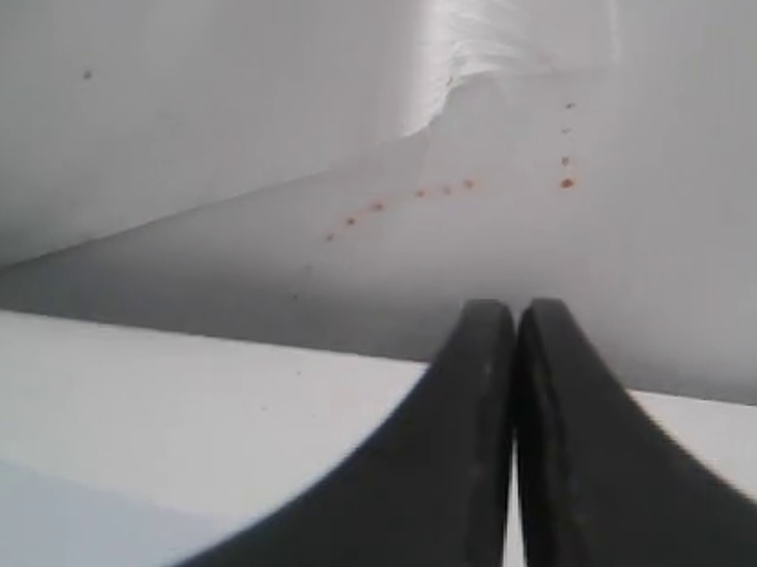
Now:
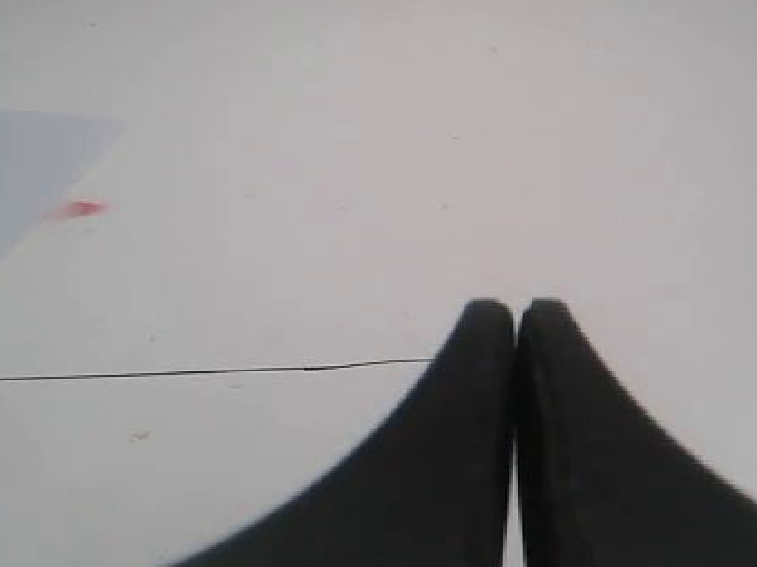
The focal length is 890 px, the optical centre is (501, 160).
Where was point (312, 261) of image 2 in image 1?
out of view
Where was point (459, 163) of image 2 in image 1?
out of view
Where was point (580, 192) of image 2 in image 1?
out of view
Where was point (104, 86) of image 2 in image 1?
[266, 483]
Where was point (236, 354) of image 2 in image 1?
out of view
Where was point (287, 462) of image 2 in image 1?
out of view
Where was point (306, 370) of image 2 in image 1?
out of view
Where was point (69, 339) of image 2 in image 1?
out of view
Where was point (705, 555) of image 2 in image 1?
on the gripper
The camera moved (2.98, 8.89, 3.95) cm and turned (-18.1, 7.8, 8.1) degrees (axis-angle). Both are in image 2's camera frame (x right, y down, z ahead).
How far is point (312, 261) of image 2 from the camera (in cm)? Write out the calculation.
Same point in image 1: out of view, so can't triangulate
Depth ≈ 40.3 cm
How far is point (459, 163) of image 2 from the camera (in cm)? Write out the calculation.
Same point in image 1: out of view, so can't triangulate
Depth ≈ 46.9 cm
